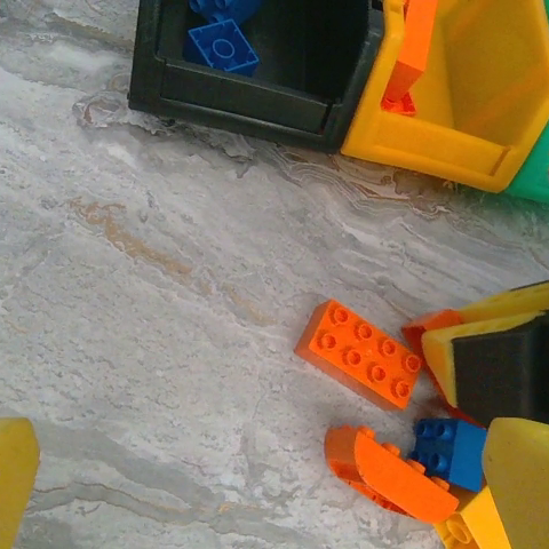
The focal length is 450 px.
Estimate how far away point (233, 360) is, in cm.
23.5
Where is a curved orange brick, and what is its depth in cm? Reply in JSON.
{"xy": [391, 471], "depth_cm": 21.0}
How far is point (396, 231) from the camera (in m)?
0.292
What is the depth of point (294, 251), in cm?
26.5
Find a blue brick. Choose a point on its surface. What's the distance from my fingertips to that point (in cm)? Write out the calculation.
Where the fingertips would meet: pixel (260, 444), depth ≈ 9.3 cm
Blue brick: pixel (448, 448), depth ≈ 22.8 cm
Ahead = object depth - fingertip depth = 22.8 - 9.3 = 13.5 cm
Right of the fingertips ≈ 9.9 cm
Down from the fingertips ≈ 5.4 cm
Straight-line distance = √(ahead² + right² + down²) = √(13.5² + 9.9² + 5.4²) = 17.6 cm
